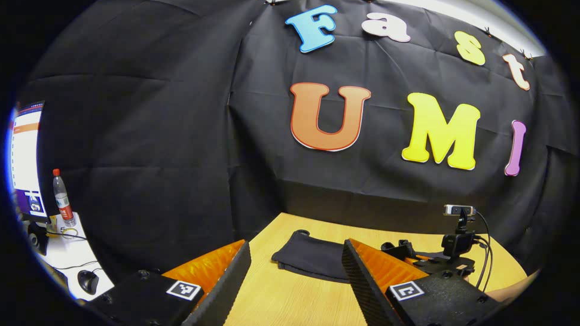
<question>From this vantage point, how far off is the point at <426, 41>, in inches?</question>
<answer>Approx. 20.9in.</answer>
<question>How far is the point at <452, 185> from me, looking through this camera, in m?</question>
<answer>Approx. 0.560m.</answer>
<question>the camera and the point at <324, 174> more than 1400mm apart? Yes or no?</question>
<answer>No.</answer>
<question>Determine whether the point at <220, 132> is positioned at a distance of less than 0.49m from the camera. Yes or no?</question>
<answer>No.</answer>
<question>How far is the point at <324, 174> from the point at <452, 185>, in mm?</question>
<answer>Approx. 543mm.</answer>
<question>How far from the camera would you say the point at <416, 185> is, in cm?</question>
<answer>Approx. 60.6cm.</answer>
